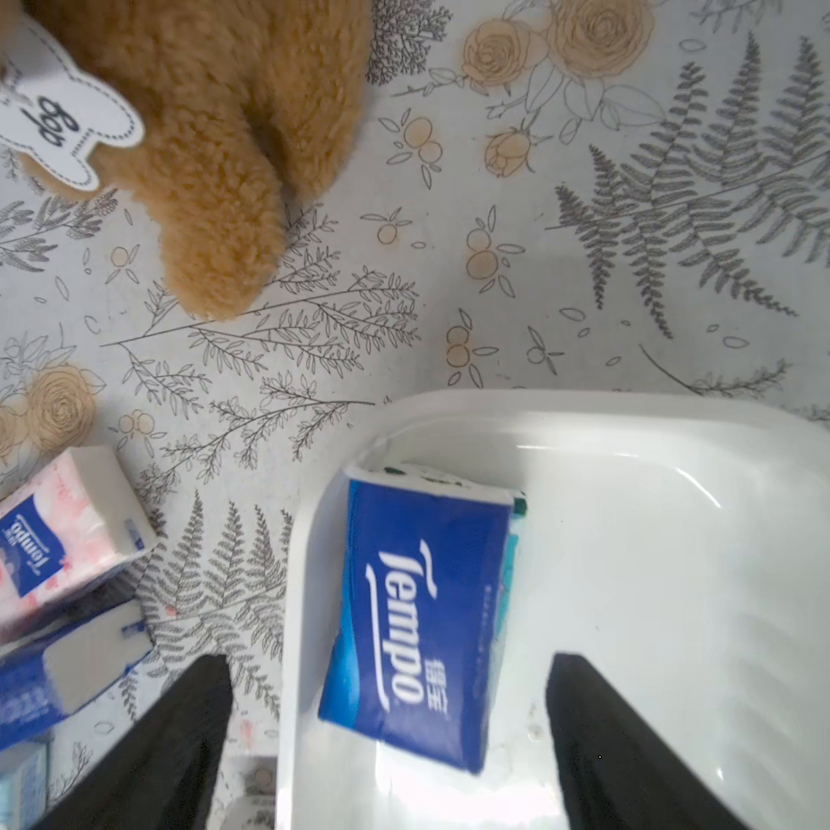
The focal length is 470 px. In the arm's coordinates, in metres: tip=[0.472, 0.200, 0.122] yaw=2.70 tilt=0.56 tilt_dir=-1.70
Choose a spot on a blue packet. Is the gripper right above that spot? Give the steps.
Blue packet: pixel (434, 528)
Going straight down, the gripper lands at: (416, 615)
Gap right in the picture ≈ 0.005 m
Gap up in the picture ≈ 0.022 m
Picture right, in the arm's axes = (cos(yaw), sin(yaw)) = (cos(2.70), sin(2.70)) = (-0.904, 0.427)
Picture up, in the arm's axes = (-sin(yaw), cos(yaw)) = (-0.427, -0.904)
Move = gap right * picture right + gap up * picture up = 0.005 * (-0.904, 0.427) + 0.022 * (-0.427, -0.904) = (-0.014, -0.018) m
New position = tip + move = (0.472, 0.200) + (-0.014, -0.018) = (0.458, 0.182) m
Length of the move = sqrt((-0.014)^2 + (-0.018)^2) = 0.023 m
Lined up (within 0.02 m)? 0.023 >= 0.02, so no
